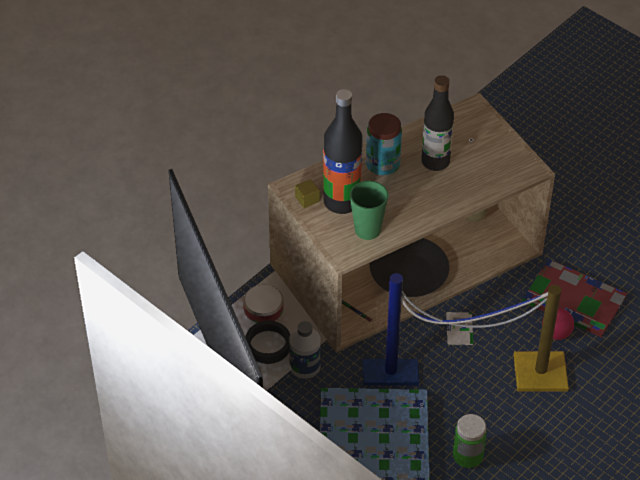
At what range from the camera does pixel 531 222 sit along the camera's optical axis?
3.675 meters

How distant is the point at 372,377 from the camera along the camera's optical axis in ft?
11.412

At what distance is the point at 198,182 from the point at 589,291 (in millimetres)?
1696

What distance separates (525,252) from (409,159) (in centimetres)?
36.5

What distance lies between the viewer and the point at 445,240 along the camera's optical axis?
3727mm

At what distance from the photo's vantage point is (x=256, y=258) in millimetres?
4827

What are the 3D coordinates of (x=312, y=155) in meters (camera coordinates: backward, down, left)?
(-5.090, -0.254, 0.023)

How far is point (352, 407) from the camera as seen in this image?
339.6 cm

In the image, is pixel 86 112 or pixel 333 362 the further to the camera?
pixel 86 112

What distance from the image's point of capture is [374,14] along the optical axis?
5.500 meters

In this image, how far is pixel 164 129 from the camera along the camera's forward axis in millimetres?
5159

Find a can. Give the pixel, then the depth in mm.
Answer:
(263, 303), 3576 mm

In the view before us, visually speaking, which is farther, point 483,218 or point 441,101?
point 483,218

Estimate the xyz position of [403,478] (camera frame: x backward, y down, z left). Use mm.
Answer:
(-3288, 462, -162)

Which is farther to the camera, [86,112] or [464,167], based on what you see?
[86,112]

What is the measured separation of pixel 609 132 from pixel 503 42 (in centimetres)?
151.0

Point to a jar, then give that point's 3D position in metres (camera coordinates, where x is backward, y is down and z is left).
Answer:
[469, 441], at (-3.284, 0.390, -0.289)

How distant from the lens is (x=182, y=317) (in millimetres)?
4687

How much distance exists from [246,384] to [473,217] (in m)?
0.963
